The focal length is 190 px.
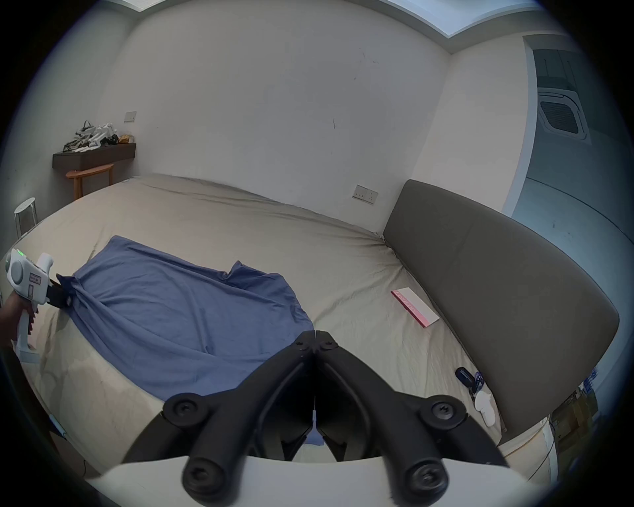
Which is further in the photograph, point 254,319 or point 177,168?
point 177,168

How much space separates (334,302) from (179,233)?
607 millimetres

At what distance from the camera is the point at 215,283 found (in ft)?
1.454

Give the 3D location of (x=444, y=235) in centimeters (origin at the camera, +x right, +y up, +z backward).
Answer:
(62.0, 8.9, -77.4)

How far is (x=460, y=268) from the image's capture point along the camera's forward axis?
644mm

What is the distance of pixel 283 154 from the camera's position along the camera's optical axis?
113.3cm

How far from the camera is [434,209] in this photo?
0.878 m

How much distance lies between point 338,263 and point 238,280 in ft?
1.455

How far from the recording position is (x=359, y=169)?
1.210m

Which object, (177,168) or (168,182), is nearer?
(168,182)

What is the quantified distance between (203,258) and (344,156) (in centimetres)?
107.9

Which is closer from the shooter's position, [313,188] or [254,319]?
[254,319]

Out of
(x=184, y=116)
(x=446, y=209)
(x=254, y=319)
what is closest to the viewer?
(x=254, y=319)

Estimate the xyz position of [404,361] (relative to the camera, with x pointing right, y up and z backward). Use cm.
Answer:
(23.9, -29.7, -42.5)

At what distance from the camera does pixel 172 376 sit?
0.217 meters

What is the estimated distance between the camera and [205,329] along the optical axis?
1.084 feet

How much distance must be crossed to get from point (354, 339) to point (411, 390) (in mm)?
208

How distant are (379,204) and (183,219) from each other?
1.264 m

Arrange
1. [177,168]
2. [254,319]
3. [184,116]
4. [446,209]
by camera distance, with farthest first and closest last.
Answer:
[177,168]
[184,116]
[446,209]
[254,319]

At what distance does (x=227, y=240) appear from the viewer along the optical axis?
65.4 cm

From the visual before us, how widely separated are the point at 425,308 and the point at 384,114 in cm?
124.4

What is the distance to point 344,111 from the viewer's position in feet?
3.294

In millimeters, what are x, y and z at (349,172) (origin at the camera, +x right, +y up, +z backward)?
(226, 567, -1217)
